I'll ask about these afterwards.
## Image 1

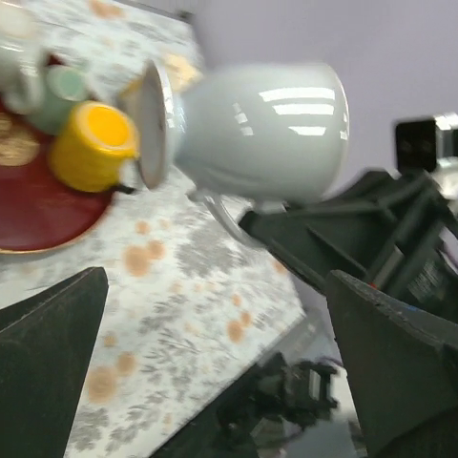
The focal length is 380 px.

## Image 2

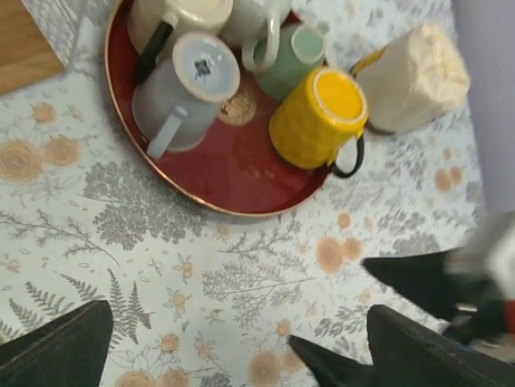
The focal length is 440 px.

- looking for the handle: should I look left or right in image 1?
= left
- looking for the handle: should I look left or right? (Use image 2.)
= left
